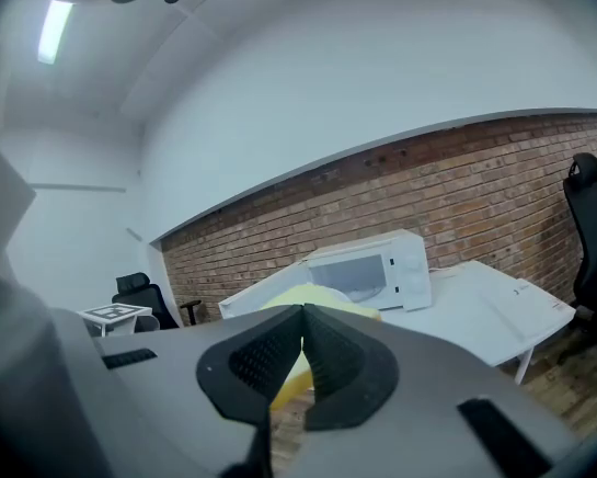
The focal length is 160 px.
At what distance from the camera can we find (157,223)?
4.691 ft

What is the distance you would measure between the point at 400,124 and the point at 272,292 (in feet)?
2.699

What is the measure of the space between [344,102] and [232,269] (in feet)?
4.189

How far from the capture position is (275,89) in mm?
746

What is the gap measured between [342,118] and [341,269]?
0.672 meters

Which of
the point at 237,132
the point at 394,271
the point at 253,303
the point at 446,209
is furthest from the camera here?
the point at 237,132

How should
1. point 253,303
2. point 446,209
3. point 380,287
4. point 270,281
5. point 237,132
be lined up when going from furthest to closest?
point 237,132
point 446,209
point 380,287
point 270,281
point 253,303

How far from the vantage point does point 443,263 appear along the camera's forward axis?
65.7cm

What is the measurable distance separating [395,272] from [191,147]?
155.9cm

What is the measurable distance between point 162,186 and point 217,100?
3.172ft

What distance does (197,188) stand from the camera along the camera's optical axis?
1.080 meters

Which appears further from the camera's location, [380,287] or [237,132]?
[237,132]

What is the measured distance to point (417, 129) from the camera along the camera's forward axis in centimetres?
53.7

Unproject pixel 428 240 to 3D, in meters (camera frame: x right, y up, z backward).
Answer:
(0.632, -0.018, -0.678)

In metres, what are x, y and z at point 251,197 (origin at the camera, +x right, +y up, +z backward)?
(-0.316, 0.271, -1.066)

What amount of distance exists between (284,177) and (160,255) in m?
1.924

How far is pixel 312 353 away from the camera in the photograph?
99 mm

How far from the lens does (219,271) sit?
1290 millimetres

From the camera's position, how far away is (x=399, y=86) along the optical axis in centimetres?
50.4

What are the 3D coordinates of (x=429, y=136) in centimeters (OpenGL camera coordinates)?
(65.5, 50.3, -59.7)

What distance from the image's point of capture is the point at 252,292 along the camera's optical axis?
38.9 cm

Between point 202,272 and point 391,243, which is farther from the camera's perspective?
point 202,272
